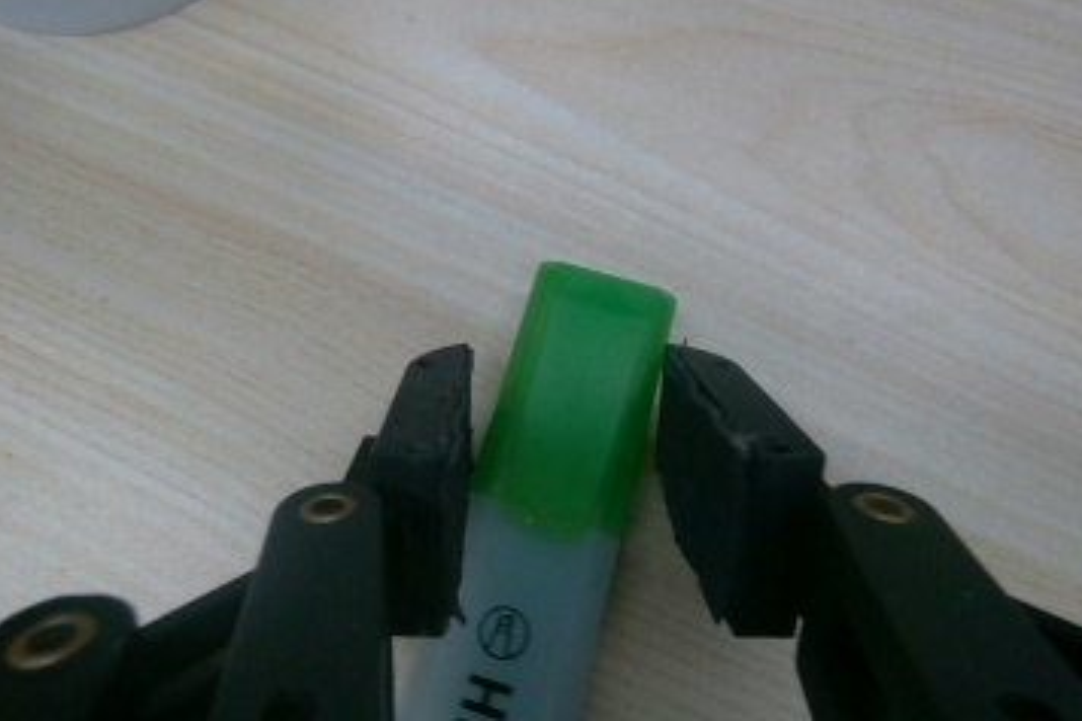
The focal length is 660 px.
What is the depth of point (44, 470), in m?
0.114
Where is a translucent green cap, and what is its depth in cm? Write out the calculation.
Position in the image: (560, 454)
Edge pixels: (542, 532), (606, 275)
Apparent size = sqrt((606 - 542)^2 + (532 - 275)^2) = 265 px
True size ≈ 3.7 cm
Depth = focal length * true size / apparent size = 660 * 3.7 / 265 = 9.2 cm
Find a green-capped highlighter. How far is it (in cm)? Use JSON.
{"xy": [503, 667], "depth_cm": 8.2}
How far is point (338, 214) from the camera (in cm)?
12.6
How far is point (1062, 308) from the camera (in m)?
0.118
